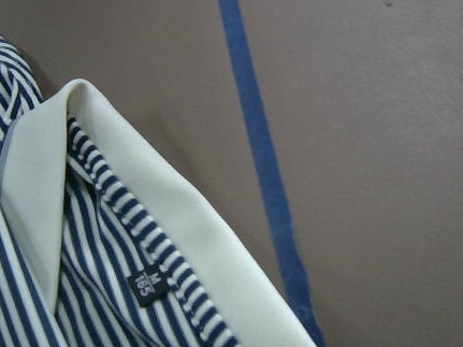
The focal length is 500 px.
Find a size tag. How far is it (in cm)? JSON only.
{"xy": [148, 286], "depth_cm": 18.5}
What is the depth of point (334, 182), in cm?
20.8
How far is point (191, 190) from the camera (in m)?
0.195
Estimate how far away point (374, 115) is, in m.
0.216
